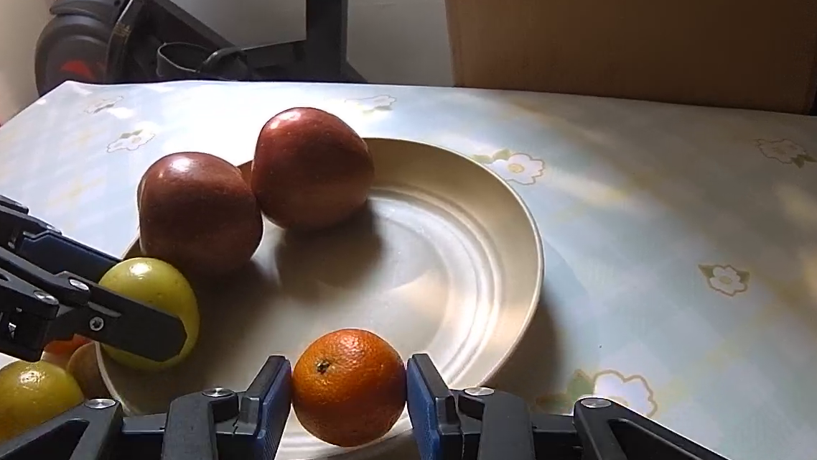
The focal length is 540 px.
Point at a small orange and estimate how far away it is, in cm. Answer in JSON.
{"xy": [348, 387], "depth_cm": 13.0}
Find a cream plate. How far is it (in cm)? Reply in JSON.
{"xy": [444, 244], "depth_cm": 24.7}
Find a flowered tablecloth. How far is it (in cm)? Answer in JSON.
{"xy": [696, 244], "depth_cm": 22.4}
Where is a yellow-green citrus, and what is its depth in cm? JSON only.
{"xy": [29, 398], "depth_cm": 17.7}
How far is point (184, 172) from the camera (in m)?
0.234
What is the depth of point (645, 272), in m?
0.218
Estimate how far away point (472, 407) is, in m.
0.099
